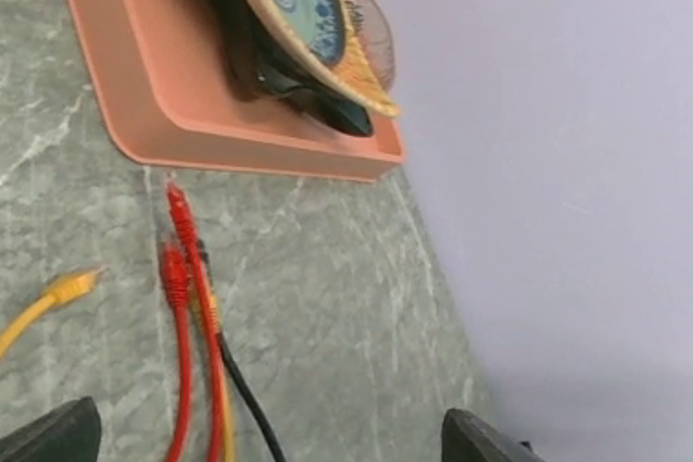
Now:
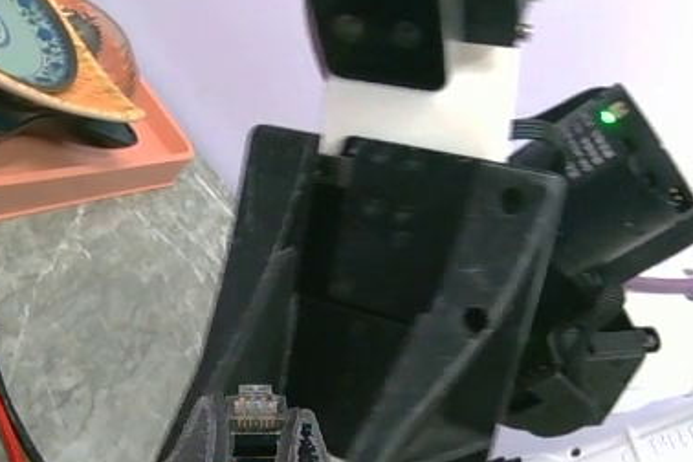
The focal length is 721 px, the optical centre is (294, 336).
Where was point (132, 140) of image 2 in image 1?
[368, 131]
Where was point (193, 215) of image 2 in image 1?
[384, 216]
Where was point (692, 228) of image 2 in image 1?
moved
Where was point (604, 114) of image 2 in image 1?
moved
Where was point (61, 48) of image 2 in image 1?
[333, 27]
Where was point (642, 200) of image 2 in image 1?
moved
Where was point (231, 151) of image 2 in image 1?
[426, 165]
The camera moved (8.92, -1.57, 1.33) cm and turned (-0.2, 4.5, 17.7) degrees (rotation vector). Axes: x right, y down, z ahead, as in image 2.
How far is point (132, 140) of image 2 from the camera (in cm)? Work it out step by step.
In image 1: (368, 131)
Lens distortion: small
Without the rotation = (368, 131) rotated by (0.2, -4.5, -17.7) degrees = (246, 125)
Parallax in x = 246 - 132 = 114 px
Pixels from centre = 246 - 294 = -48 px
Depth = (focal length * move right - pixels from centre * move ahead) / parallax = (721 * 8.92 - (-48) * 1.33) / 114 = (6431.32 - (-63.84)) / 114 = 6495.16 / 114 = 57.0 cm
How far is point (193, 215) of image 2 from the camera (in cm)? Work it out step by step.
In image 1: (384, 216)
Lens distortion: small
Without the rotation = (384, 216) rotated by (0.2, -4.5, -17.7) degrees = (287, 201)
Parallax in x = 287 - 193 = 94 px
Pixels from centre = 287 - 294 = -7 px
Depth = (focal length * move right - pixels from centre * move ahead) / parallax = (721 * 8.92 - (-7) * 1.33) / 94 = (6431.32 - (-9.31)) / 94 = 6440.63 / 94 = 68.5 cm
